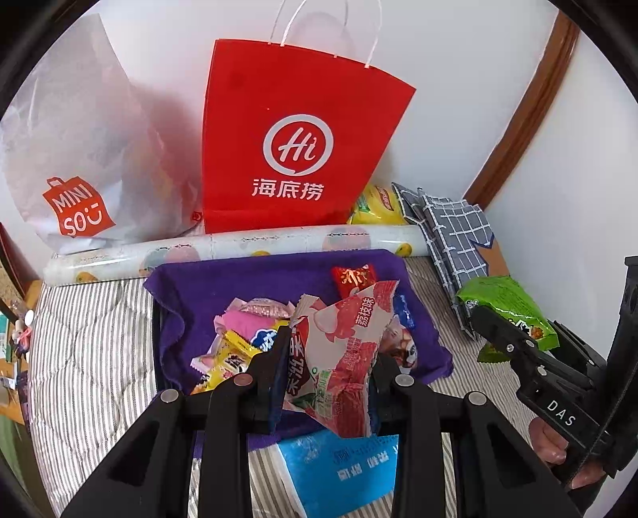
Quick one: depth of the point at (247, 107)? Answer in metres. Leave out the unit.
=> 0.203
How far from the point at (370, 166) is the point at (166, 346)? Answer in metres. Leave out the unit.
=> 0.326
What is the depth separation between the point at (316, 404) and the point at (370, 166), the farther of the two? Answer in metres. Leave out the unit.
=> 0.216
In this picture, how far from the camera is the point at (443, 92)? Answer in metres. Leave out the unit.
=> 0.344
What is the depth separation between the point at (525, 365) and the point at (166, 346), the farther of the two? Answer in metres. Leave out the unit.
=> 0.107
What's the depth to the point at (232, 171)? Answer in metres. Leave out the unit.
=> 0.263
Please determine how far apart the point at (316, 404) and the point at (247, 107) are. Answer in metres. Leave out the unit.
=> 0.261
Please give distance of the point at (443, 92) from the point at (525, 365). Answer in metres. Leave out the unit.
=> 0.490
